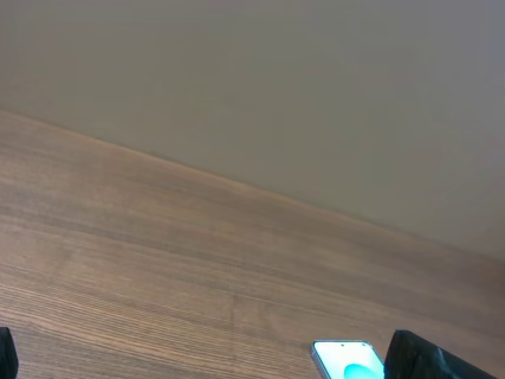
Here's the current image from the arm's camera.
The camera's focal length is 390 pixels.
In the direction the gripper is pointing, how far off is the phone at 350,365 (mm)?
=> Approx. 181 mm.
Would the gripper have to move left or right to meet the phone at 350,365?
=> I'm going with right.
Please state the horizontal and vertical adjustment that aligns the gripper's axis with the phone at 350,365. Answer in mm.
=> It's 131 mm right and 205 mm down in the gripper's frame.
